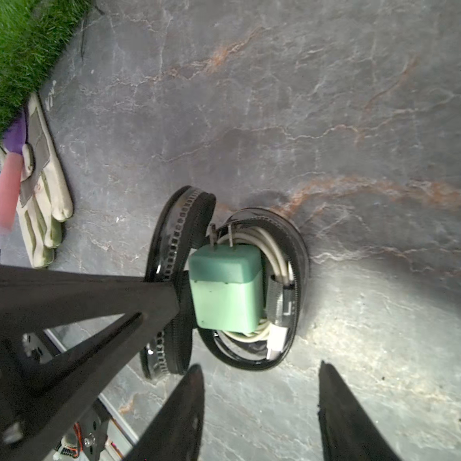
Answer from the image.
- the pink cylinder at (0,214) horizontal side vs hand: left
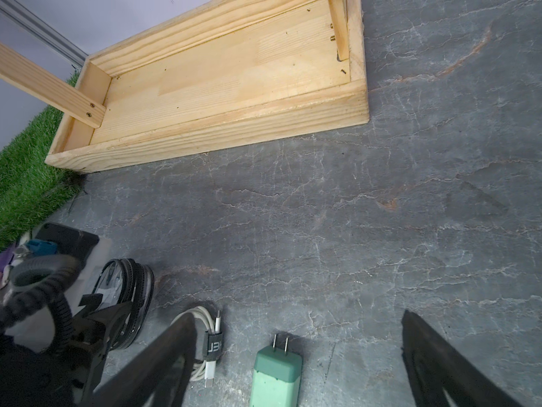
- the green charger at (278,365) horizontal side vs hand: left
